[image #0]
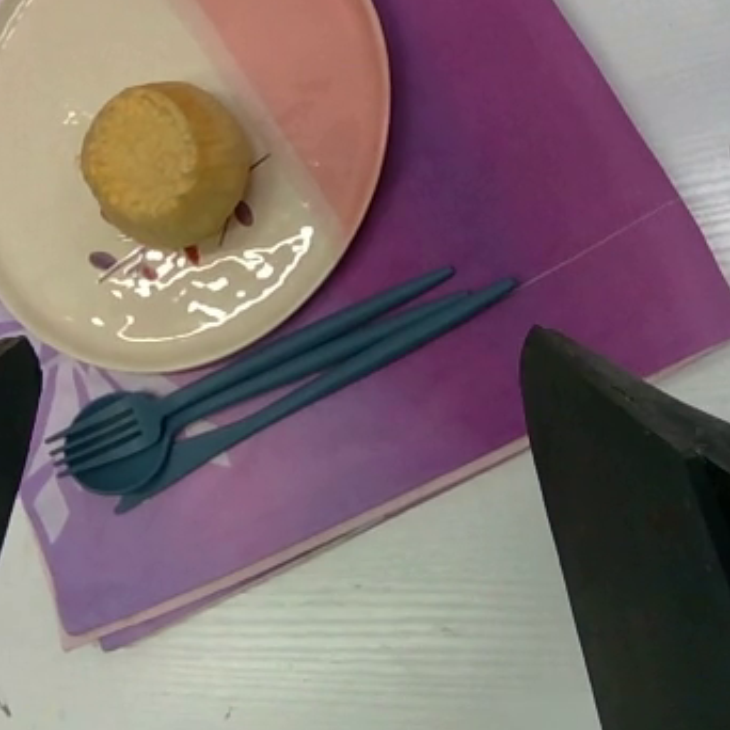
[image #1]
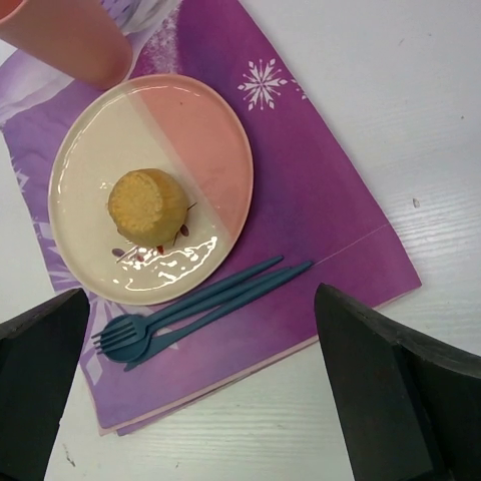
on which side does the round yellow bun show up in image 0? Left.
